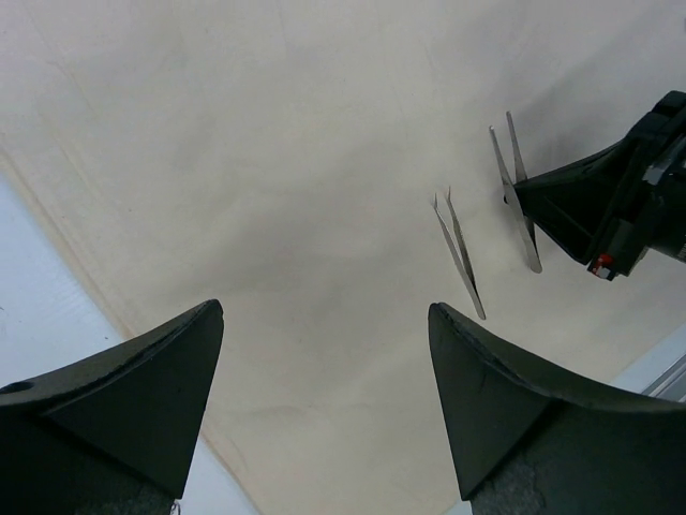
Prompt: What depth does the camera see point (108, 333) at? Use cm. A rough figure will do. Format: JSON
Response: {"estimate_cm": 30}

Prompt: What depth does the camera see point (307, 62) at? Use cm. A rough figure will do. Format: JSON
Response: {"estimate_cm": 31}

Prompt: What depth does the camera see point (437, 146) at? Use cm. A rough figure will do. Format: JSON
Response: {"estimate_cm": 34}

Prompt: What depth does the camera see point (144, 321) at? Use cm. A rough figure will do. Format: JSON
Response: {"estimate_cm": 30}

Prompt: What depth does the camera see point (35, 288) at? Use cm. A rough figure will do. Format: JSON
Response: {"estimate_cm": 28}

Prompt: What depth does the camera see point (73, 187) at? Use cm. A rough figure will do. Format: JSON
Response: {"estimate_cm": 28}

